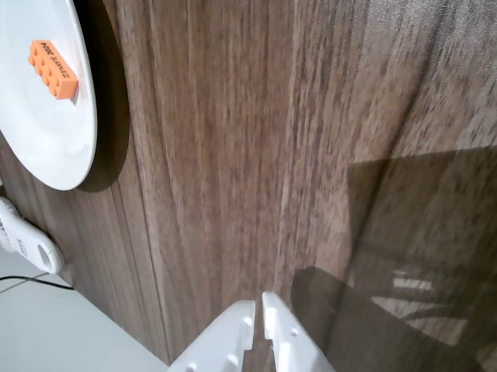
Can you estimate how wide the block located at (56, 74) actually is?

1.9 cm

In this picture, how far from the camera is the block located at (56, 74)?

17.1 cm

